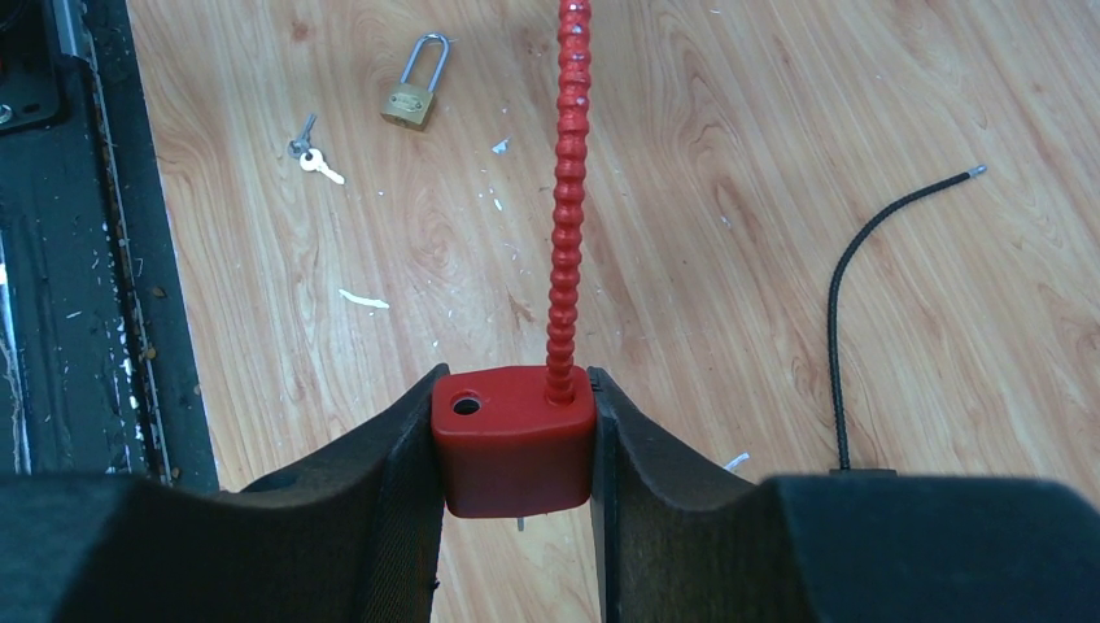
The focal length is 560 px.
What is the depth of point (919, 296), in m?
0.362
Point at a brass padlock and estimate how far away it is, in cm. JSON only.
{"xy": [406, 109], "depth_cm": 37.6}
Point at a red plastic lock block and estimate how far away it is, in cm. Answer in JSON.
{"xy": [514, 440], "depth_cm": 10.9}
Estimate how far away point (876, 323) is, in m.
0.357
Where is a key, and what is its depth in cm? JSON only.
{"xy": [310, 158], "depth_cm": 38.0}
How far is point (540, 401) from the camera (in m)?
0.115
